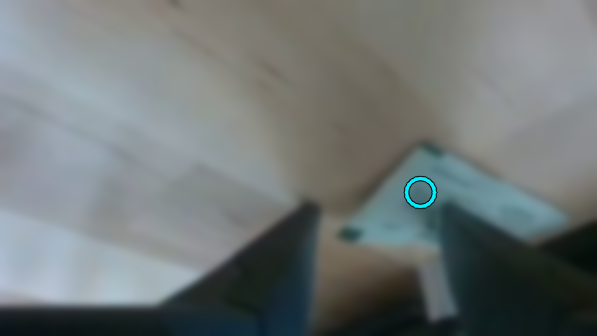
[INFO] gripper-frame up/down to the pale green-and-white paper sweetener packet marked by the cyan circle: Up by 0.009 meters.
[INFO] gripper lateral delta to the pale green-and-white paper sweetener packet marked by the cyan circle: Right by 0.009 meters.
